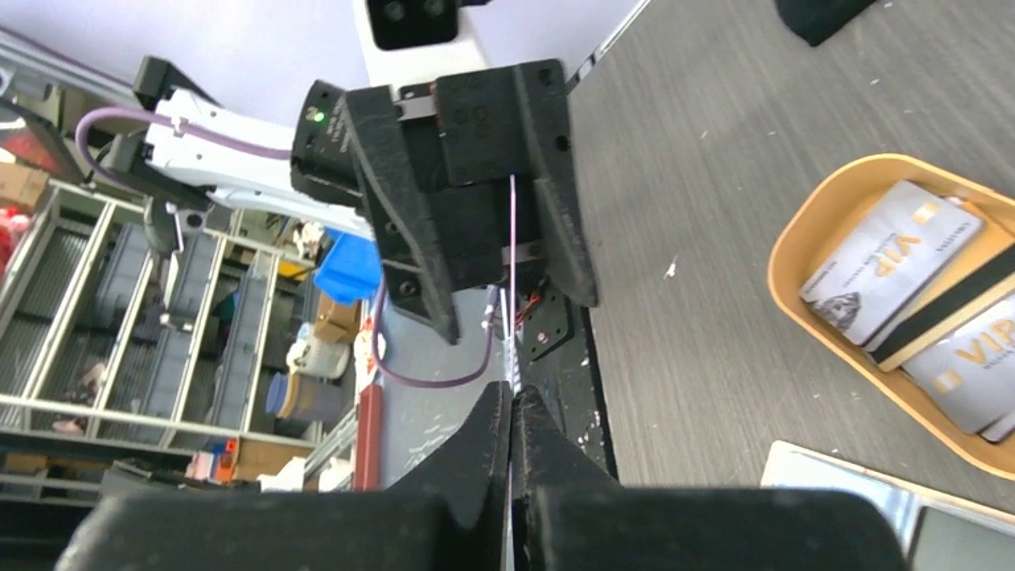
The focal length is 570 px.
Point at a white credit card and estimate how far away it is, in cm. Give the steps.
Position in the image: (915, 230)
Opposite edges: (857, 225), (920, 288)
Size in pixels = √((920 - 857)² + (288 - 225)²) = 89 px
Real size ≈ 5.2 cm
Depth = focal length × real size / size in pixels = 570 × 5.2 / 89 = 33.3 cm
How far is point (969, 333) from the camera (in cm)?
28.2
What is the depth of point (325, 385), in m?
3.75
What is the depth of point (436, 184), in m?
0.27
